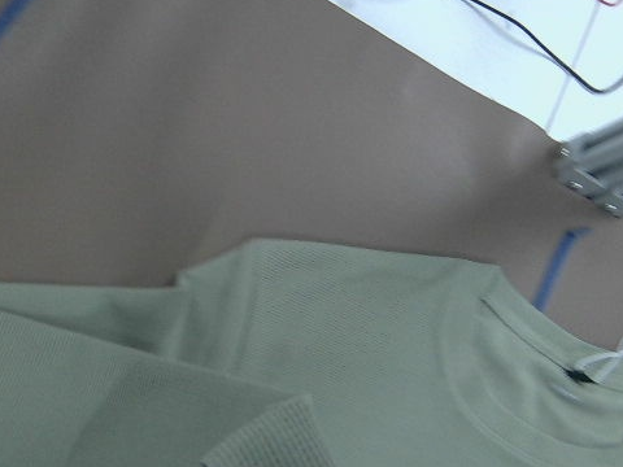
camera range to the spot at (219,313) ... 35.7 centimeters
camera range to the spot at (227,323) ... 35.7 centimeters
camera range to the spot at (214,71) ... 38.8 centimeters
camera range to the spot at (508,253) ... 42.5 centimeters
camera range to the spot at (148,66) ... 37.6 centimeters
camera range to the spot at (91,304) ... 33.6 centimeters
